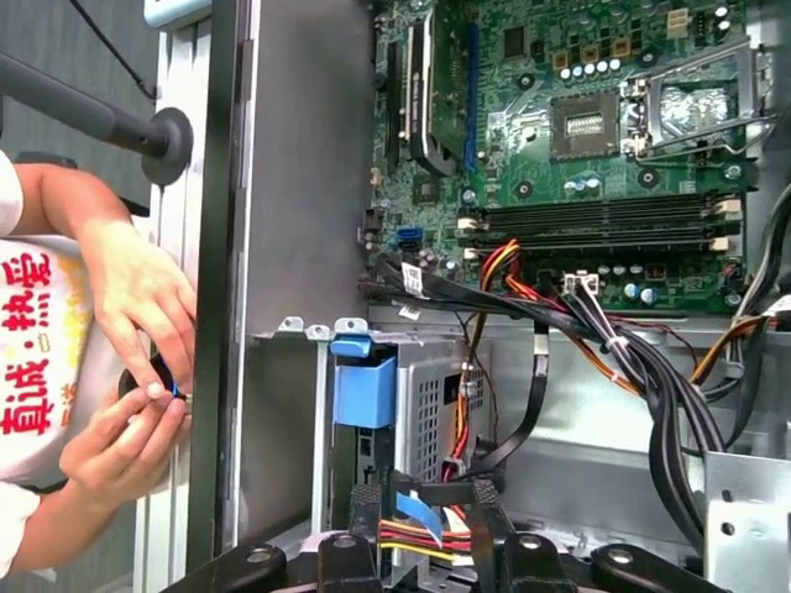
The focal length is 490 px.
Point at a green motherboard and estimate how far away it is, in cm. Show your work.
Pixel: (572, 129)
Edge pixels: (376, 137), (752, 160)
Size in pixels = √((752 − 376)² + (160 − 137)²) = 377 px
Real size ≈ 24.7 cm
Depth = focal length × real size / size in pixels = 490 × 24.7 / 377 = 32.1 cm
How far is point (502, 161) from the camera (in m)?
0.336
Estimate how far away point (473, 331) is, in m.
0.290
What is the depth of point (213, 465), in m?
0.234
